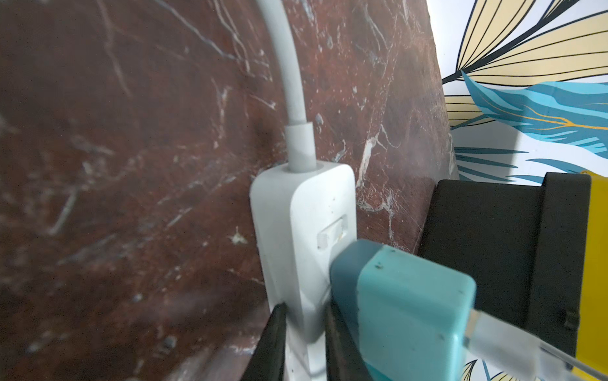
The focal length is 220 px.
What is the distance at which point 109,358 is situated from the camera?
63 millimetres

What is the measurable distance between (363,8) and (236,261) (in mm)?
148

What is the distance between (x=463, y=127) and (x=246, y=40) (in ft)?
1.39

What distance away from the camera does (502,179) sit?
18.58 inches

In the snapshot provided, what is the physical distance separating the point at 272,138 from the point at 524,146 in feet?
1.55

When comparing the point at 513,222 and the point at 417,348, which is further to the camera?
the point at 513,222

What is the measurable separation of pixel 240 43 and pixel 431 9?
0.26 metres

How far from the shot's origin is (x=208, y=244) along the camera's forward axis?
7.9cm

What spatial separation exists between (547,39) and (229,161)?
0.34 meters

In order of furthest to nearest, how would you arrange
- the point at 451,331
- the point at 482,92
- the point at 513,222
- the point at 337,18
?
the point at 482,92
the point at 513,222
the point at 337,18
the point at 451,331

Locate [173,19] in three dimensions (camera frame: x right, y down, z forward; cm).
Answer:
(-3.8, -4.6, 6.2)

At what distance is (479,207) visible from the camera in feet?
0.85

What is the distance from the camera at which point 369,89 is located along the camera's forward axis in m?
0.15

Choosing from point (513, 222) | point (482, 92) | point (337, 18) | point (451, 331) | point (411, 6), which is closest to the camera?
point (451, 331)

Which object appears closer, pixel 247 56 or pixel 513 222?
pixel 247 56

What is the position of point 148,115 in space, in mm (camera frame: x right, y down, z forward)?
(-44, -20, 61)

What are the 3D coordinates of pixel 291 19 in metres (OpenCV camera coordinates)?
(-0.005, -0.068, 0.092)

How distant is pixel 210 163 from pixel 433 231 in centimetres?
29.3

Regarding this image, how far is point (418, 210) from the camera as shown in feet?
0.87

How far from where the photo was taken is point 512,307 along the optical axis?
21.0 cm

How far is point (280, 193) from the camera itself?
0.249 feet

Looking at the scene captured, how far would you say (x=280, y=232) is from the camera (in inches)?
3.13
